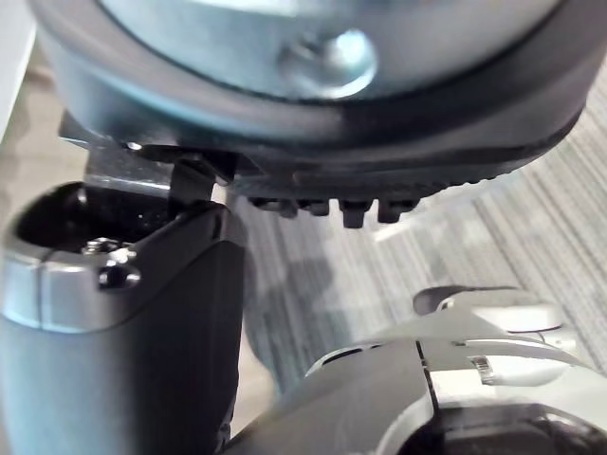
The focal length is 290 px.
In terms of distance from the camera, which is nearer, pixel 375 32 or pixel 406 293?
pixel 375 32

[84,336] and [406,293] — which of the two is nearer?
[84,336]

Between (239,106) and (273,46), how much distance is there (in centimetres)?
1.1

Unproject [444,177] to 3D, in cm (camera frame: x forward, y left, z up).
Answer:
(7.1, -3.3, 1.3)

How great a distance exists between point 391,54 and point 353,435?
0.07 m

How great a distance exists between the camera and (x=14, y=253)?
0.134 ft

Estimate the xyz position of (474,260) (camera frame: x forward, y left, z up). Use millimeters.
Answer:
(528, -304, -53)

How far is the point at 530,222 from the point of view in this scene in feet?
1.66

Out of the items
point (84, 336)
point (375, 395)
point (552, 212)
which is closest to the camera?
point (84, 336)

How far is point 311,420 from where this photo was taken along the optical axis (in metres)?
0.06

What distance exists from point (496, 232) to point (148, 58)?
23.81 inches

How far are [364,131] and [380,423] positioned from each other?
0.196ft

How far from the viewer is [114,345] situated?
1.69 inches

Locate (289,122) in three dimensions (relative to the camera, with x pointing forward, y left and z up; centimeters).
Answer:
(5.2, 0.4, 2.0)

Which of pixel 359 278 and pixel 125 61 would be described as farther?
pixel 359 278

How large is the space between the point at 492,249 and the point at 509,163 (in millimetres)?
536

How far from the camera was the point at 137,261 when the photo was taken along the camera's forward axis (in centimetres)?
4.4

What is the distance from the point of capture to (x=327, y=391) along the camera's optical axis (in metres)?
0.07

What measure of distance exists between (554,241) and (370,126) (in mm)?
598

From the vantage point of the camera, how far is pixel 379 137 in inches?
2.14

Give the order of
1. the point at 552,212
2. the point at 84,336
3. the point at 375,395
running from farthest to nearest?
1. the point at 552,212
2. the point at 375,395
3. the point at 84,336

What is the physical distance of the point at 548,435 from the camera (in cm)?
6.2

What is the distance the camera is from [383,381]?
0.07 m
